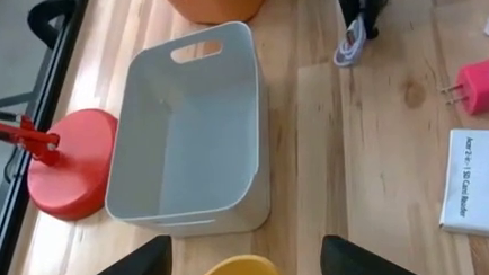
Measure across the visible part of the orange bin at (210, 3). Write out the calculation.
Actual size ≈ 11.7 cm
Edges: (171, 4), (261, 4)
Size in pixels = 261 − 171 = 90 px
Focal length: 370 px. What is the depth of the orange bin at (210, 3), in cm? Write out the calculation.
Depth = focal length × actual size ÷ size in pixels = 370 × 11.7 ÷ 90 = 48.1 cm
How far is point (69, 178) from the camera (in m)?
0.442
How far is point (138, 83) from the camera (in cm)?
39.8
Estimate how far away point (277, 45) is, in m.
0.433
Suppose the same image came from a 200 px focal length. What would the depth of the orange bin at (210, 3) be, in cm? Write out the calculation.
Depth = focal length × actual size ÷ size in pixels = 200 × 11.7 ÷ 90 = 26.0 cm
